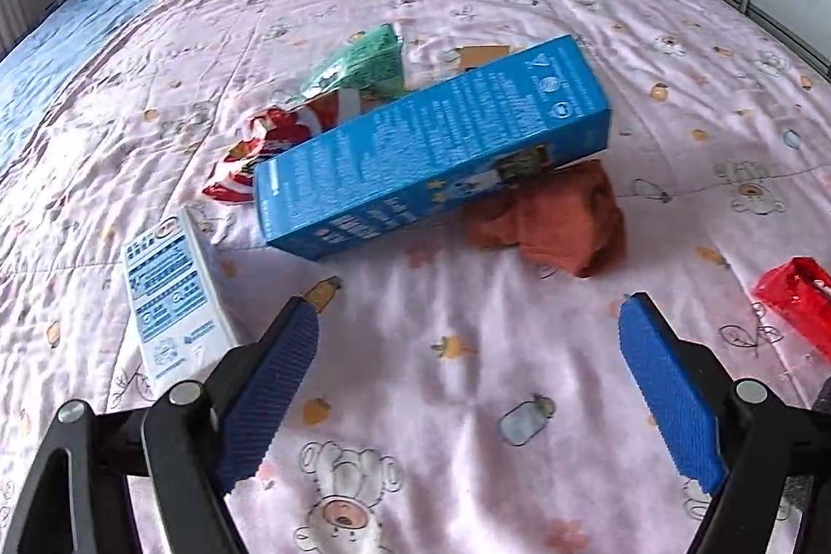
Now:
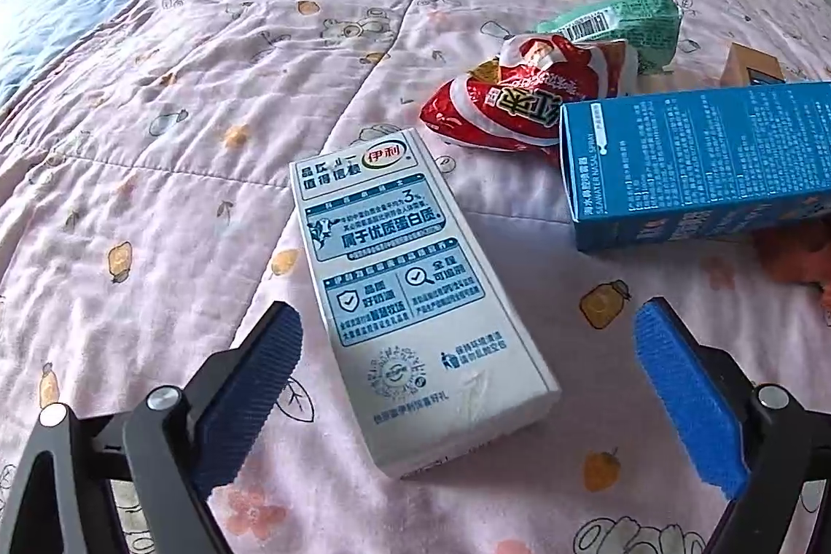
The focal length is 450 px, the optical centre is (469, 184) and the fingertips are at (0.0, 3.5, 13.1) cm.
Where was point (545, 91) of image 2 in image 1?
[265, 154]
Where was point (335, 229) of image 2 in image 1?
[142, 280]
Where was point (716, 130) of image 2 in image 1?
[345, 155]
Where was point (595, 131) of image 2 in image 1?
[271, 179]
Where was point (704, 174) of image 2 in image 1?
[337, 190]
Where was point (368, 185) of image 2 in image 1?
[157, 249]
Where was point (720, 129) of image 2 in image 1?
[348, 153]
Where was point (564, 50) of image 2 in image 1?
[274, 119]
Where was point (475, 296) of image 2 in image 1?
[202, 302]
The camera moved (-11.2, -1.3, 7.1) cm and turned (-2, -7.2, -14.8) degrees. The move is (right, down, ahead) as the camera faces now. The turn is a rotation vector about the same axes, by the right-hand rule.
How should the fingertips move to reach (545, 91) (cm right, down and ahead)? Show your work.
Same point in image 1: (265, 154)
Lens distortion: too large to triangulate
Estimated depth ≈ 18.7 cm
Right of the camera ≈ 3.3 cm
Down from the camera ≈ -4.0 cm
From the fingertips = (right, down, depth) - fingertips = (3.3, -4.0, 18.7) - (0.0, 3.5, 13.1) = (3.3, -7.5, 5.6) cm
Is that point where the fingertips would close? no
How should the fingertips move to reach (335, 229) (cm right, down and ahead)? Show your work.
Same point in image 1: (142, 280)
Lens distortion: too large to triangulate
Estimated depth ≈ 13.7 cm
Right of the camera = (x - centre x) * depth / focal length = (335 - 469) * 13.7 / 450 = -4.1 cm
Down from the camera = (y - centre y) * depth / focal length = (229 - 184) * 13.7 / 450 = 1.4 cm
From the fingertips = (right, down, depth) - fingertips = (-4.1, 1.4, 13.7) - (0.0, 3.5, 13.1) = (-4.1, -2.1, 0.6) cm
Is that point where the fingertips would close? maybe
